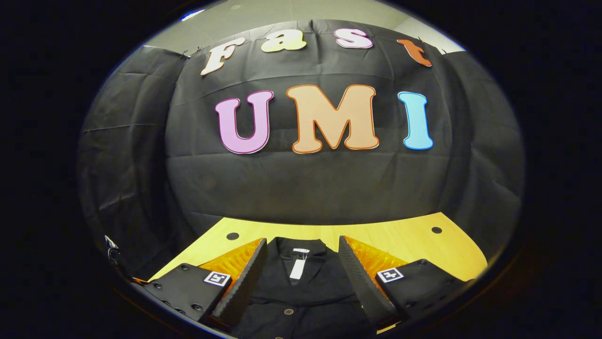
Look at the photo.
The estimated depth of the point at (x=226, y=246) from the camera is 20.0 inches.
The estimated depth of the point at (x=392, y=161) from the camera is 22.6 inches.
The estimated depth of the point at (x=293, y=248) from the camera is 19.9 inches.
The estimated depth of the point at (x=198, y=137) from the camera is 25.1 inches.
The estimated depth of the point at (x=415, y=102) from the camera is 17.9 inches.
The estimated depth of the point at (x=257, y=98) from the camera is 22.0 inches.
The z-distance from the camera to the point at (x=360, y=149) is 22.9 inches.
